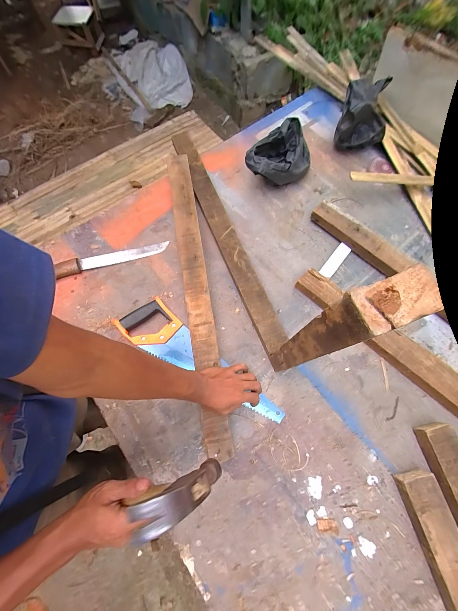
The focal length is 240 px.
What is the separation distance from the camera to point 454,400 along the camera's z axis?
50.2 centimetres

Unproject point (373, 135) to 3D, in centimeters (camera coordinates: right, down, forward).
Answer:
(42.7, -50.3, 72.4)

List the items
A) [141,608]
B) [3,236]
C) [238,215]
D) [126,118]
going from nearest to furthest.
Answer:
[3,236] → [238,215] → [141,608] → [126,118]

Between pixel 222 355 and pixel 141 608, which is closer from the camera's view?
pixel 222 355

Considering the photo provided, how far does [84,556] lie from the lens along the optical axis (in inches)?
39.74

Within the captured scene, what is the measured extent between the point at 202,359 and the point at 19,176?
207.1 centimetres

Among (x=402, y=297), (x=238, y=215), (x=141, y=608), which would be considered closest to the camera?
(x=402, y=297)

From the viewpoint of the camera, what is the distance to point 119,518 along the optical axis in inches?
12.51

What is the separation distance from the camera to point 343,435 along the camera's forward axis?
0.522 meters

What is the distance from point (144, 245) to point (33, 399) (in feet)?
1.428

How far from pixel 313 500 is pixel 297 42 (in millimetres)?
1486

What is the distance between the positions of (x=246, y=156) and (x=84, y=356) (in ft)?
2.081

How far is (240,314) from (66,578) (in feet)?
4.380

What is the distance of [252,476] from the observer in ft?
1.631

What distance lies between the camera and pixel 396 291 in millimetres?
163

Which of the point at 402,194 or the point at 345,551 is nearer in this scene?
the point at 345,551

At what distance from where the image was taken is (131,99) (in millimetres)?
1951

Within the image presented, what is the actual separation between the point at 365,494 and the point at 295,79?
7.981 feet

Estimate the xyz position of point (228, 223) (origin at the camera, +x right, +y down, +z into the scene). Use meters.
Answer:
(-0.001, -0.222, 0.660)

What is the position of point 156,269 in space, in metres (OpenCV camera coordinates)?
(-0.192, -0.097, 0.652)

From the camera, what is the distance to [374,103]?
2.184ft

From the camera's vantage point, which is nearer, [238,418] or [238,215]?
[238,418]

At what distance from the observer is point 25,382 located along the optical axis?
0.748 feet
